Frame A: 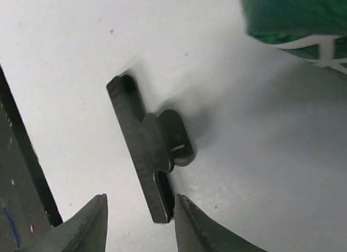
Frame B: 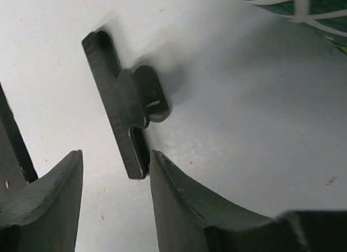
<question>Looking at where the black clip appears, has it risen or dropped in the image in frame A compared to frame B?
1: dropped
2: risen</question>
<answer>1</answer>
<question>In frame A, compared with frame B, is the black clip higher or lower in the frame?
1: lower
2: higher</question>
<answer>1</answer>
